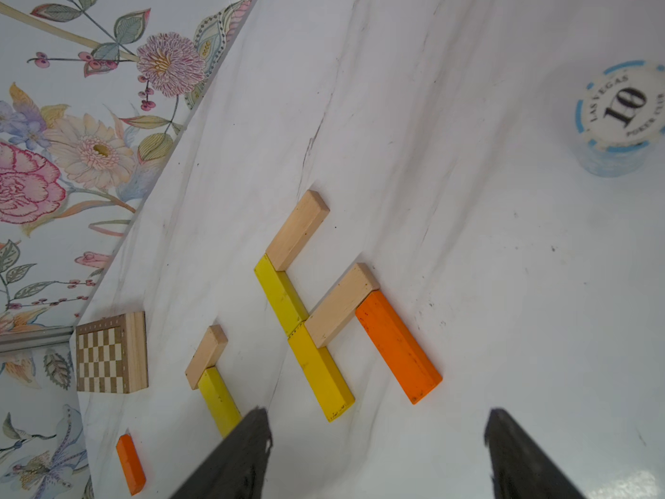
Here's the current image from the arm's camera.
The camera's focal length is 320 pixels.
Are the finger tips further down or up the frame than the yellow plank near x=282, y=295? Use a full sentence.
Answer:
In the frame, the finger tips appear further down.
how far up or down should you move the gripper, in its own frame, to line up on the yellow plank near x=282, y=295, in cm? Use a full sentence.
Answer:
The up/down offset of the yellow plank near x=282, y=295 from the tool axis, in the gripper frame, is 10.7cm down.
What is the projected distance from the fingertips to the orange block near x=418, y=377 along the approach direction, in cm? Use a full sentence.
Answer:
The orange block near x=418, y=377 lies ahead of the gripper tips, along the gripper axis, by 12.6cm.
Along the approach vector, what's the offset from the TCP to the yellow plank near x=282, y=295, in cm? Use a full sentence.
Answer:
To be level with the yellow plank near x=282, y=295, the gripper must still advance 22.6cm.
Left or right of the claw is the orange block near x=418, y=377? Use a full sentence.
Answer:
To grasp the orange block near x=418, y=377, the jaws have to slide right.
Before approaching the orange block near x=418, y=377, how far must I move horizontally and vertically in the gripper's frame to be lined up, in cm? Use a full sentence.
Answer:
Aligning the claw with the orange block near x=418, y=377 in gripper coordinates takes 3.4cm to the right and 11.2cm down.
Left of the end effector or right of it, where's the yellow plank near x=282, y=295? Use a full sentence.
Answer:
To center on the yellow plank near x=282, y=295, the arm must translate left.
